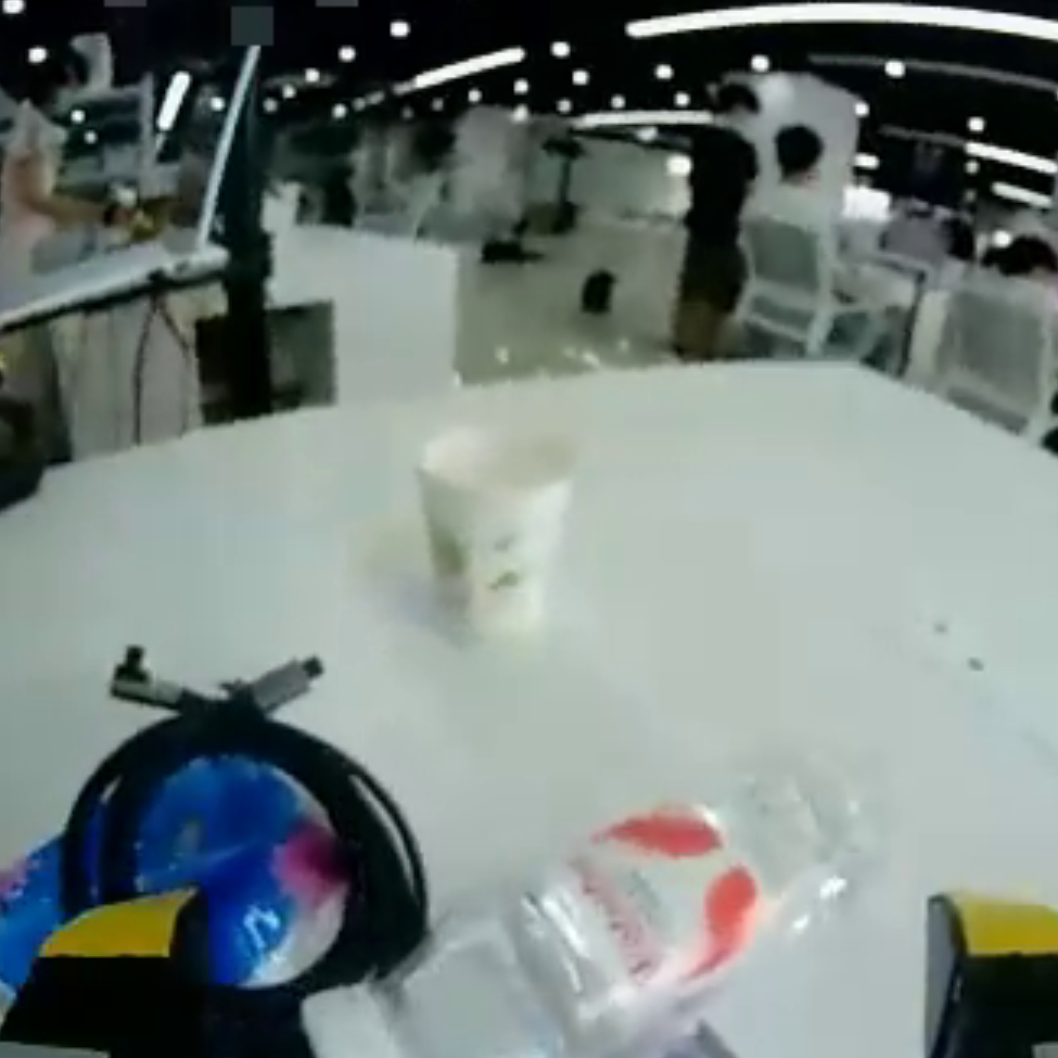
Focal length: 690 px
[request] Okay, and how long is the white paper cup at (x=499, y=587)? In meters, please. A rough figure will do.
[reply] around 0.09 m
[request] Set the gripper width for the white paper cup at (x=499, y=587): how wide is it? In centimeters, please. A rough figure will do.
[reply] That'd be about 6 cm.
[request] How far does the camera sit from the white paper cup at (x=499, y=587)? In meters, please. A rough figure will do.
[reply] Looks like 0.30 m.
